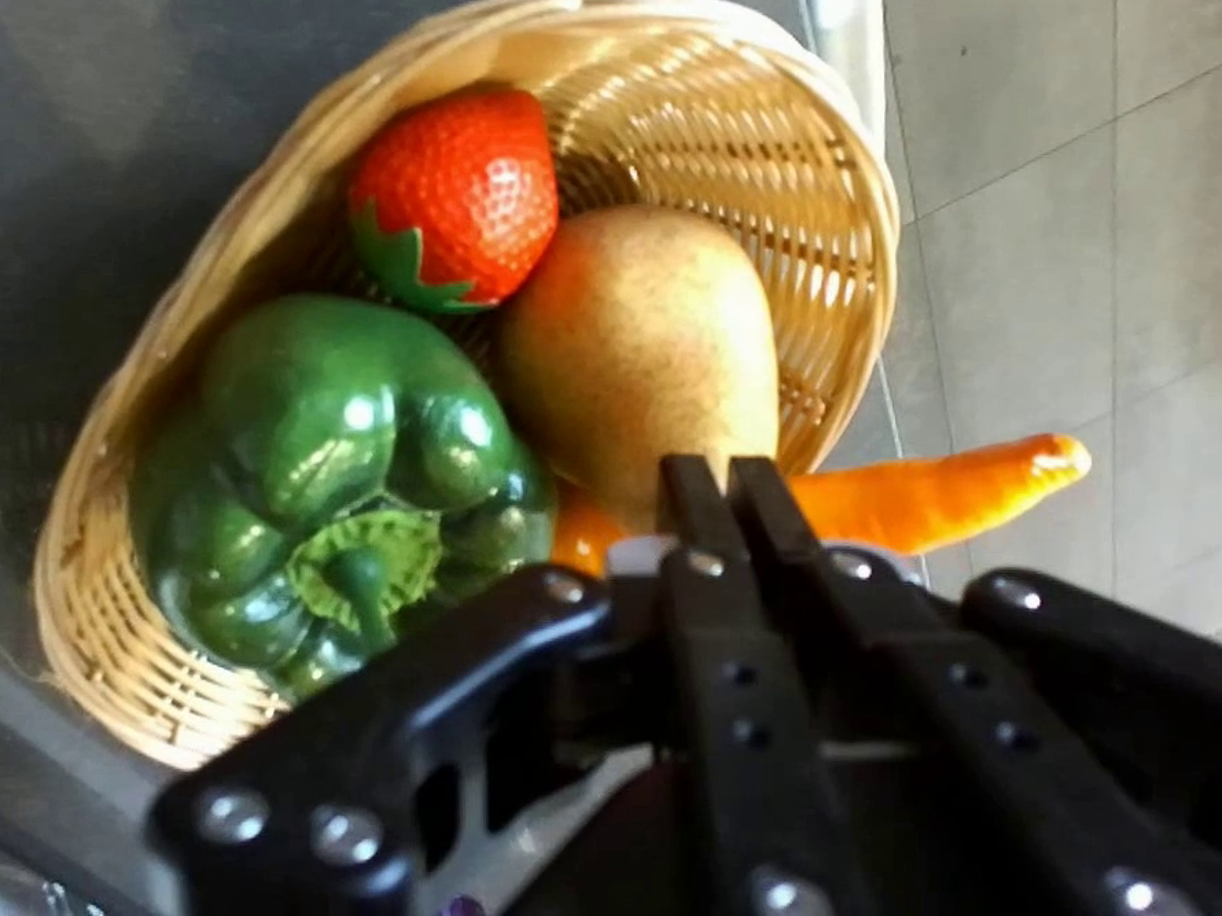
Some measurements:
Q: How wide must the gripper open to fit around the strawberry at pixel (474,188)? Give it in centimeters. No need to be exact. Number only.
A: 4
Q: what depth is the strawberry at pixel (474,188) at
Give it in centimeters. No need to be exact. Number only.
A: 19
